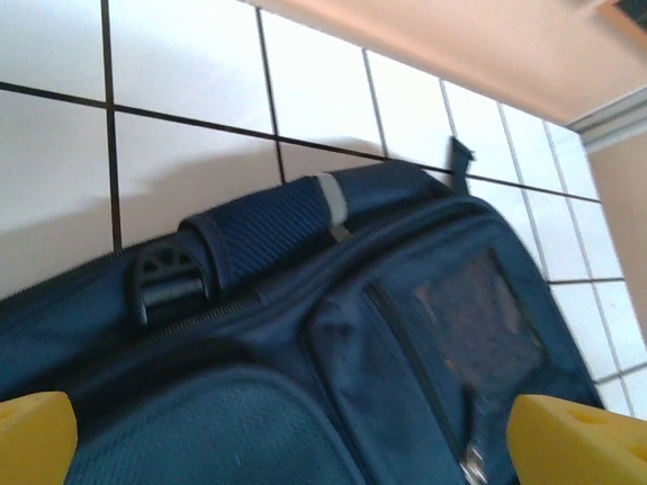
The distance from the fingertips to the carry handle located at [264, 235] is 0.121 metres.
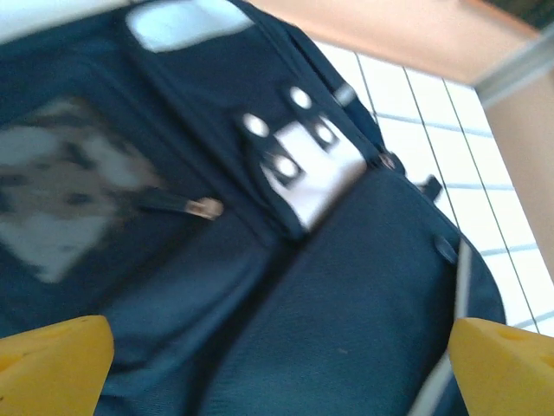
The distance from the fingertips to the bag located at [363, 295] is 0.146 metres.
